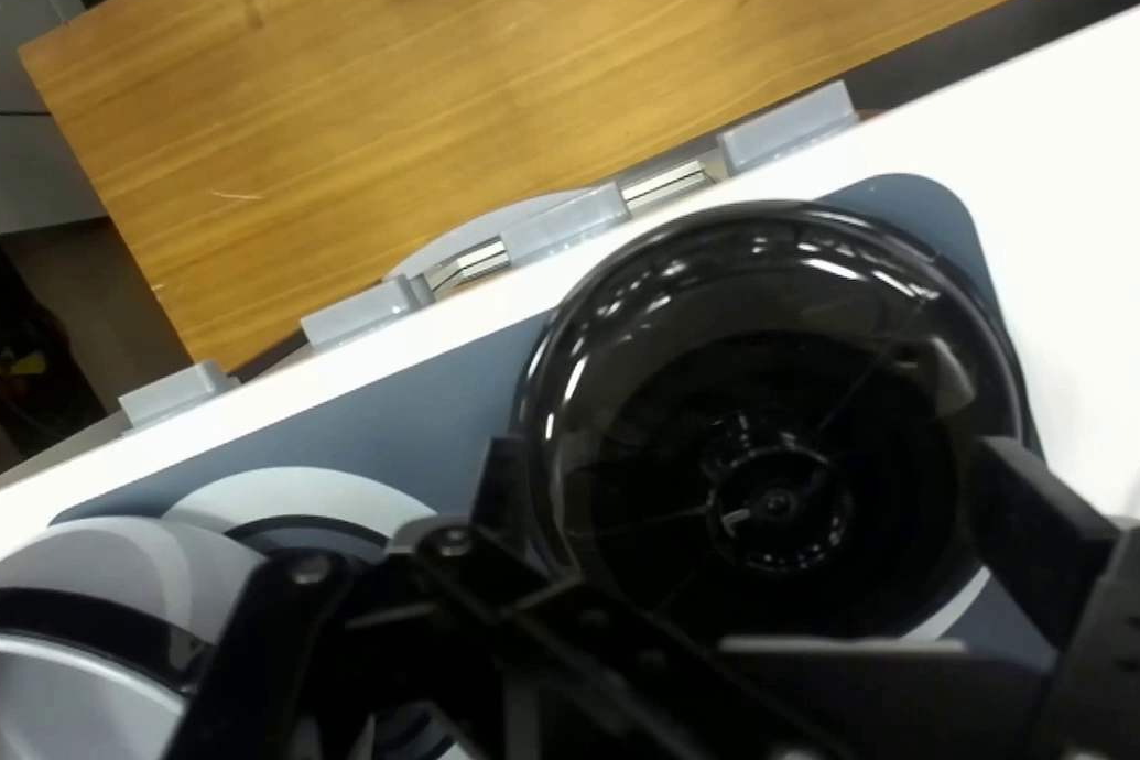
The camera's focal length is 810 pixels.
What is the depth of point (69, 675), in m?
0.227
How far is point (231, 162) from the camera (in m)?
0.686
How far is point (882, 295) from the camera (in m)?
0.171
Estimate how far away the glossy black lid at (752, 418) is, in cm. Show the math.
True span ≈ 11.5 cm
Edges: (516, 417), (1023, 421)
Span in the image = sqrt((1023 - 516)^2 + (421 - 417)^2) = 507 px
Distance from the camera = focal length * true span / span in the image = 810 * 11.5 / 507 = 18.4 cm
